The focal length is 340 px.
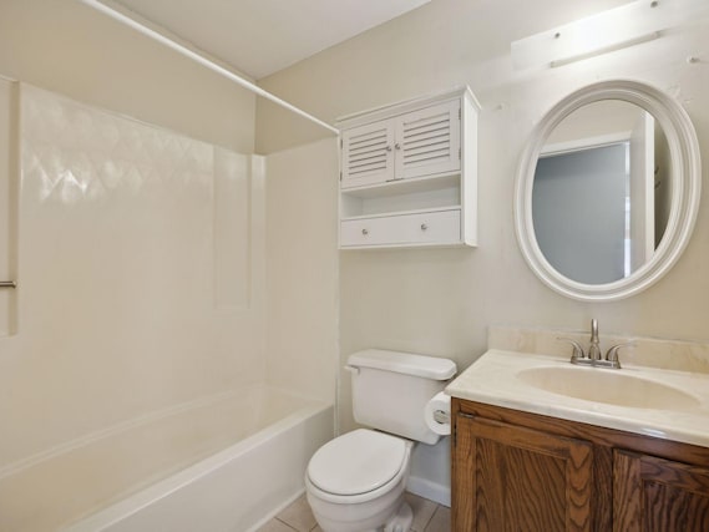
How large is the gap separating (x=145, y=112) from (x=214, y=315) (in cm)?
127

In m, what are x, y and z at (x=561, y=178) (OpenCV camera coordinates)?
(0.88, -0.37, 1.39)

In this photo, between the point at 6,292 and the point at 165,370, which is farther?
the point at 165,370

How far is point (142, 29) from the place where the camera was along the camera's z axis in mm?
1153

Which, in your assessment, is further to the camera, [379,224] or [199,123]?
[199,123]

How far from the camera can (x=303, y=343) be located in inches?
89.4

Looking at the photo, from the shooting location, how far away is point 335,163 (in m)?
2.11

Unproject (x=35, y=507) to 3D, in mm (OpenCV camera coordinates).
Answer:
(-1320, 1005, 1474)

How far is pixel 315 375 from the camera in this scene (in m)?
2.20

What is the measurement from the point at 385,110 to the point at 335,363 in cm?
147

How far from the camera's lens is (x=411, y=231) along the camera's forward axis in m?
1.59

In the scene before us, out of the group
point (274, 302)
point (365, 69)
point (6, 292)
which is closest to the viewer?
point (6, 292)

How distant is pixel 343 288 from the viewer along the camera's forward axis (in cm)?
207

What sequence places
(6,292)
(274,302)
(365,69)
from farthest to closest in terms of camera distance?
1. (274,302)
2. (365,69)
3. (6,292)

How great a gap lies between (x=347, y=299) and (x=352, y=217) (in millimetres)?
518

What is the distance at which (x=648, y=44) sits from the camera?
1232 mm

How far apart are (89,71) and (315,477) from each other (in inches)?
87.2

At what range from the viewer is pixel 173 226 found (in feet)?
6.79

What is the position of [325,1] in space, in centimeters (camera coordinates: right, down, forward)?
(-15, -141, 181)

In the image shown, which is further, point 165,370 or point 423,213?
point 165,370

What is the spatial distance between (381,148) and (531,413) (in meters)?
1.30

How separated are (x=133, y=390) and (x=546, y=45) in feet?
8.58

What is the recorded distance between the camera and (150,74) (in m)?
2.02
